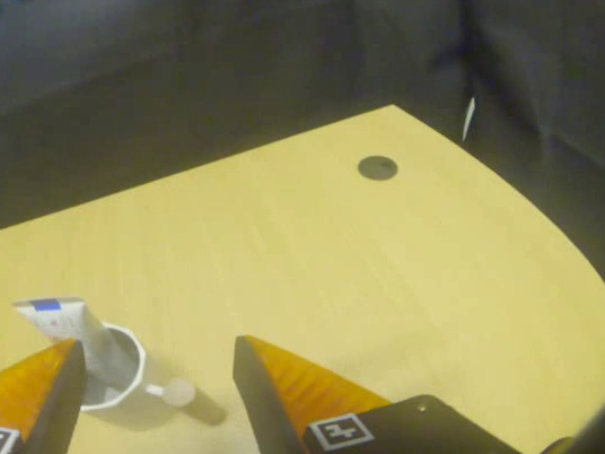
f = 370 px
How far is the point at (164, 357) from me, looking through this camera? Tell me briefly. From where the picture was taken, the point at (164, 357) is about 30.8 centimeters away.
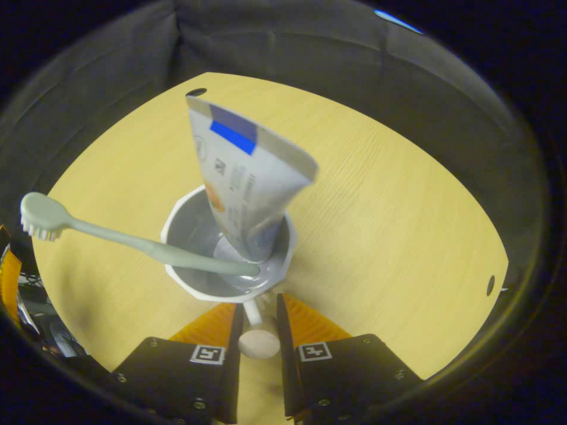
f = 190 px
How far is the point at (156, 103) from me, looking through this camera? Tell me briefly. From where the picture was taken, the point at (156, 103) is about 30.3 centimeters away.
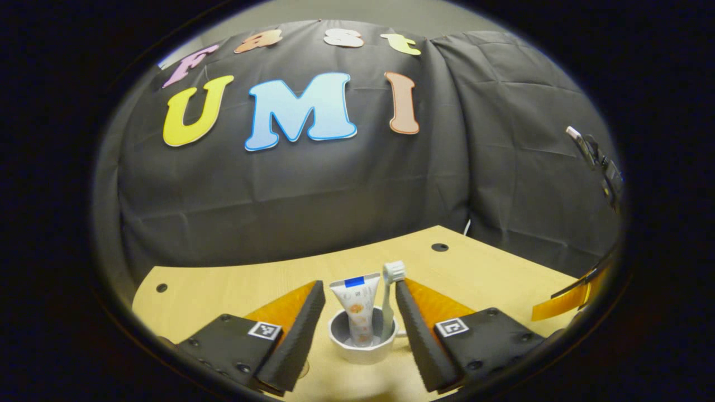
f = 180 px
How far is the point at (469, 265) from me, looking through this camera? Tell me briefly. From where the picture was taken, the point at (469, 265) is about 40.5 centimeters away.
